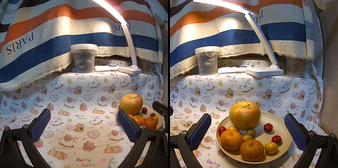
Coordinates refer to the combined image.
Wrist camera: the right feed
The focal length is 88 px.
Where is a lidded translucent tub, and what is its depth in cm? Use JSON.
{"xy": [207, 60], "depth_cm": 28.8}
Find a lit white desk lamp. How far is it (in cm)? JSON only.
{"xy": [264, 71], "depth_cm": 26.9}
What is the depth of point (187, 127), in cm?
21.6
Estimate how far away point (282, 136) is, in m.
0.20
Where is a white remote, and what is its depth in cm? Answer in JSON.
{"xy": [232, 70], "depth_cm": 33.3}
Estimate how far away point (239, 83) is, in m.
0.29
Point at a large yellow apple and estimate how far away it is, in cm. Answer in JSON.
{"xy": [244, 115], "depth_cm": 20.2}
